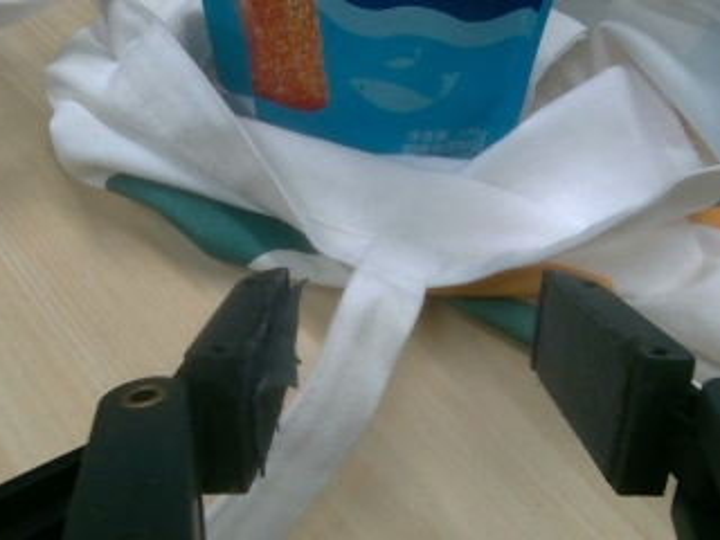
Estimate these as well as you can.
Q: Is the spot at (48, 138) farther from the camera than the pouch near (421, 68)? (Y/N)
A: Y
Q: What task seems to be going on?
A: The gripper seems to be reaching for the strap of a cloth bag with a snack packet in it, perhaps to pack or lift it.
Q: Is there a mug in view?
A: No, there is no mug in view.
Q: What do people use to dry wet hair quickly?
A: A hair dryer
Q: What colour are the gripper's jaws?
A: The gripper's jaws are black.
